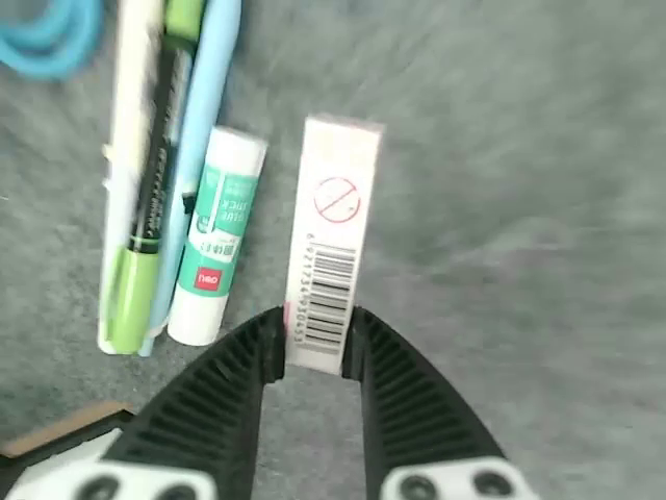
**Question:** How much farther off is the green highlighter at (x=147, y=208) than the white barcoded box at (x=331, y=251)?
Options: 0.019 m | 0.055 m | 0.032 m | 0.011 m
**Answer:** 0.055 m

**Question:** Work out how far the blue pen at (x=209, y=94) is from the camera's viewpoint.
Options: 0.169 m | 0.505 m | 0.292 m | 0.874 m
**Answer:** 0.169 m

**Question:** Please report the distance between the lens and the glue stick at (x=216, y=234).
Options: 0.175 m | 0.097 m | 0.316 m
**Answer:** 0.175 m

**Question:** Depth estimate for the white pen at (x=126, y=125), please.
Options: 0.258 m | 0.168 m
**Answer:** 0.168 m

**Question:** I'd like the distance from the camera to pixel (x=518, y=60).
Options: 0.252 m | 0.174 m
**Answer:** 0.174 m

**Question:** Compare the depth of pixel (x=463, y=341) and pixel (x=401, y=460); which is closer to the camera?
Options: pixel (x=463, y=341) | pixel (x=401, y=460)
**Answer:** pixel (x=401, y=460)

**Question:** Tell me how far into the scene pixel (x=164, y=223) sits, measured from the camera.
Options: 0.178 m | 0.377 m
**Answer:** 0.178 m

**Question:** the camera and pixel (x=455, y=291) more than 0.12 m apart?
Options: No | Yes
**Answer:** Yes

